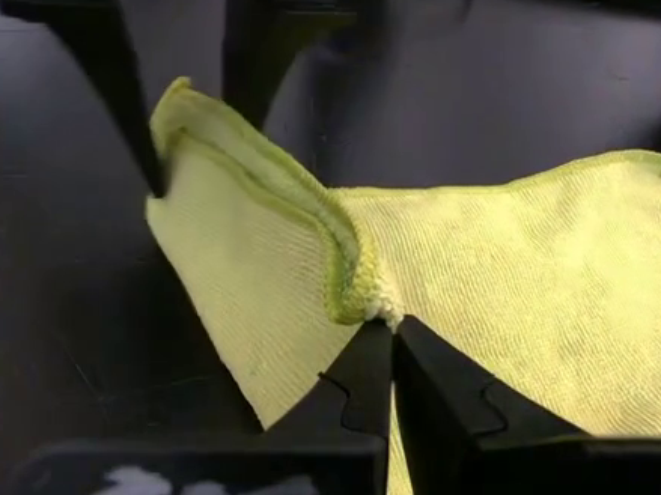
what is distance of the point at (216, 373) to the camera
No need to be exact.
17 cm
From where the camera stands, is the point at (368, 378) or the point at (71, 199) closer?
The point at (368, 378)
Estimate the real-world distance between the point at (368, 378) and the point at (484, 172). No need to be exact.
21 cm
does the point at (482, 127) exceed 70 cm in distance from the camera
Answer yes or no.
No
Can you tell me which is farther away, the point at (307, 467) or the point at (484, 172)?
The point at (484, 172)
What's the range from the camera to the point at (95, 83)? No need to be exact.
15 cm
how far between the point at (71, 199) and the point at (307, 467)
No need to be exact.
21 cm
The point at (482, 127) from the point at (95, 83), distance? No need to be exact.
21 cm
